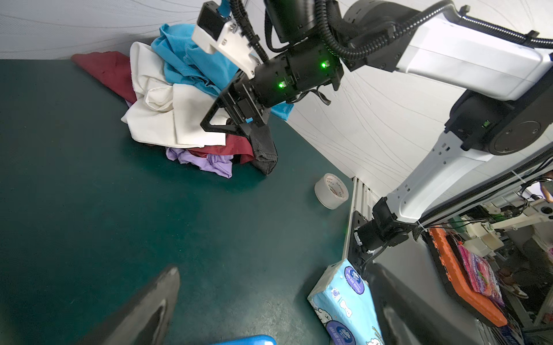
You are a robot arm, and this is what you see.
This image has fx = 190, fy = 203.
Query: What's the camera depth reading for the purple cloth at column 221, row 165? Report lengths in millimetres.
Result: 416 mm from the camera.
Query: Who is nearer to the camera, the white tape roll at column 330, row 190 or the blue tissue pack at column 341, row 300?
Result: The blue tissue pack, I think.
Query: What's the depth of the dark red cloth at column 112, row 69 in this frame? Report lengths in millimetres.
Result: Roughly 417 mm from the viewpoint.
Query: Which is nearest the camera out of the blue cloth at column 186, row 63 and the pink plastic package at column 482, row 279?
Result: Pretty sure it's the blue cloth.
